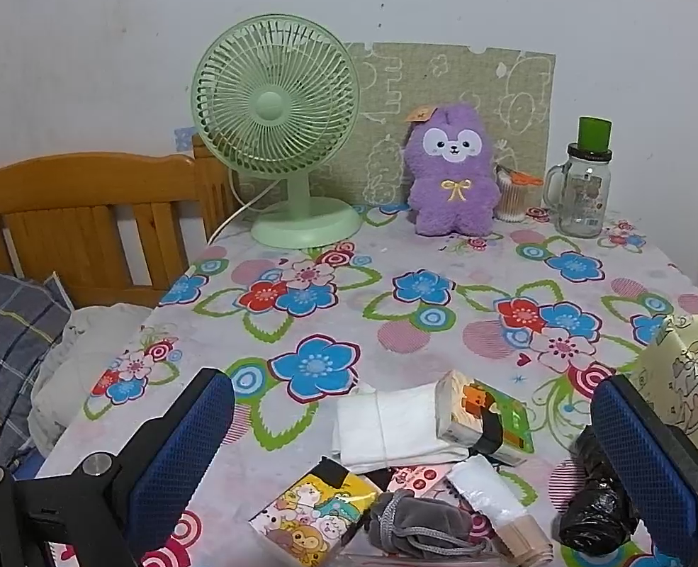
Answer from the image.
The distance between the camera and the wooden headboard seen at (74, 205) comes out to 804 mm.
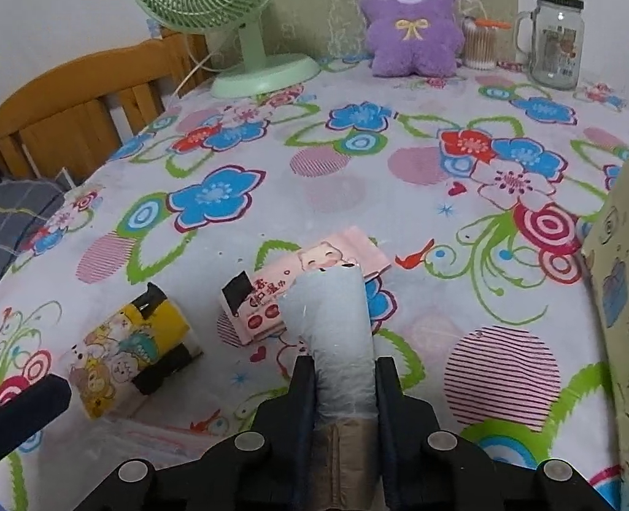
The distance between the camera and the pale soft roll seen at (337, 337) comes out to 113 mm.
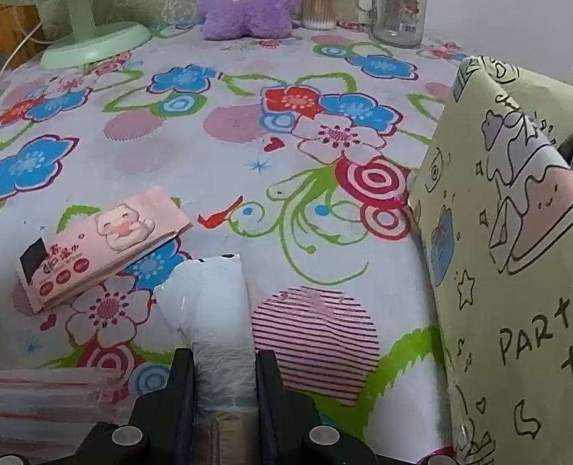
The distance between the camera and the spot at (346, 143) comes out to 266 mm.
